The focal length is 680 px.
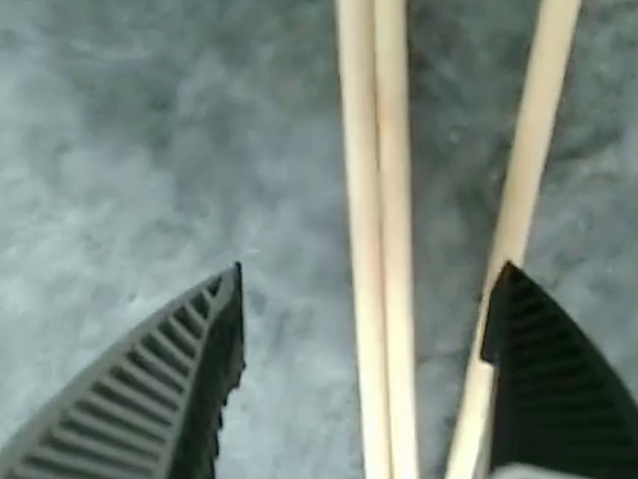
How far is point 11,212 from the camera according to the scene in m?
0.138

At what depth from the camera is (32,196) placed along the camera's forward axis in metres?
0.137

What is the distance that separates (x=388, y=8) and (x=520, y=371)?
0.063 meters

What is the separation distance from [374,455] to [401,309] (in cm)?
4.0

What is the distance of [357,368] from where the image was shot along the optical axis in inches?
6.05

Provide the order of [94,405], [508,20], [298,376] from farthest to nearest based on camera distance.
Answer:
[298,376]
[508,20]
[94,405]

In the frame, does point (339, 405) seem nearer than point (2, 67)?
No

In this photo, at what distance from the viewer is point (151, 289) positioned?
14.6 cm

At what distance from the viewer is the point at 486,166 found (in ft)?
0.431

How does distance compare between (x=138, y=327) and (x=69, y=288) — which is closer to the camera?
(x=138, y=327)

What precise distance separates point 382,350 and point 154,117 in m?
0.068

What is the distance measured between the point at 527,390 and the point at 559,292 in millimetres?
51

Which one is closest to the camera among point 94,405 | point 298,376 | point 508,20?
point 94,405

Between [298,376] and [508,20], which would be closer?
[508,20]

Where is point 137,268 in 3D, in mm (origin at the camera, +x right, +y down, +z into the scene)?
(-38, 6, 143)

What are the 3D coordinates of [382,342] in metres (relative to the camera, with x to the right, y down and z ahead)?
(0.014, 0.022, 0.149)

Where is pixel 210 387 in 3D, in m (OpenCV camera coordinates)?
(-0.017, 0.023, 0.107)

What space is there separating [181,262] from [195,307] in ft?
0.093

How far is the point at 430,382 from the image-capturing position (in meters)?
0.154

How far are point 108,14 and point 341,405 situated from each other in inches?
3.80

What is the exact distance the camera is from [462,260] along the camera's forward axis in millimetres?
141

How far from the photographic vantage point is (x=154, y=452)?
3.50 inches

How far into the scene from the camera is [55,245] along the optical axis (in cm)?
14.1
